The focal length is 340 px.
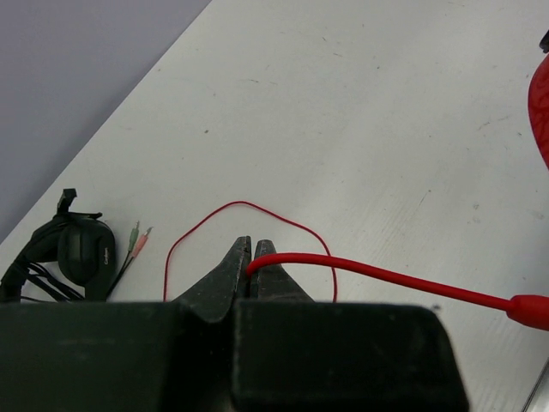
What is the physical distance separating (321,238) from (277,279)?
1.003 feet

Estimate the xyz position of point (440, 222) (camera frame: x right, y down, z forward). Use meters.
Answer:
(0.185, 0.014, 0.359)

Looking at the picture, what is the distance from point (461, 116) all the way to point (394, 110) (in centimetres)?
7.8

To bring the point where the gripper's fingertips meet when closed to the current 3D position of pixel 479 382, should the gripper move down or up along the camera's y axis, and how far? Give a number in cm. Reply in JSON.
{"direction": "down", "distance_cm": 13.6}

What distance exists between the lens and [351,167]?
41.9 cm

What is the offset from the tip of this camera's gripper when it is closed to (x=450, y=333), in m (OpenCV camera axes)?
(0.178, 0.101, 0.166)

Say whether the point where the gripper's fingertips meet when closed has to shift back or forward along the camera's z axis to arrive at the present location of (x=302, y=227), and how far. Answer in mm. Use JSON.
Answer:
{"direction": "forward", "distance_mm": 258}

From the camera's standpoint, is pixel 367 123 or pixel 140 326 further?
pixel 367 123

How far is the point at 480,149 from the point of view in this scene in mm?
376

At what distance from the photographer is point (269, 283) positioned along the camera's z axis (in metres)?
0.093

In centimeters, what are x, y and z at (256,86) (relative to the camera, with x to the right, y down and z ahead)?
(-1.9, -19.4, 53.0)

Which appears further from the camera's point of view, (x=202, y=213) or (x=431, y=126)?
(x=202, y=213)

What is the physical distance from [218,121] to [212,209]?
152 millimetres

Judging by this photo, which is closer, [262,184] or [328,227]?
[328,227]

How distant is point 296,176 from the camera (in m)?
0.441

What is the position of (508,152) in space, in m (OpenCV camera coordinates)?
(0.264, -0.062, 0.366)

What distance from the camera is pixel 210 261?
0.430 metres

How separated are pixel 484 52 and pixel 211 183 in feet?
1.298

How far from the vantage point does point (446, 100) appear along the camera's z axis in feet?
1.359

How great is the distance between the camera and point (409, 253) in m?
0.357

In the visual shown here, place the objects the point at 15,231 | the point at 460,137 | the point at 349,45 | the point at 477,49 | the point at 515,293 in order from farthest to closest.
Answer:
the point at 15,231
the point at 349,45
the point at 477,49
the point at 460,137
the point at 515,293

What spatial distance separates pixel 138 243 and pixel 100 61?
0.334 metres

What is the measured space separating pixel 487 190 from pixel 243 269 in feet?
1.154

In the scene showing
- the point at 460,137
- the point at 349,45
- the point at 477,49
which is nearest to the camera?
the point at 460,137

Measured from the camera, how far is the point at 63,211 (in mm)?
457

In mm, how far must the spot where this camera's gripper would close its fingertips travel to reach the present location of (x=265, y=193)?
298

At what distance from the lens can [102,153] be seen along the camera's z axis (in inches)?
22.98
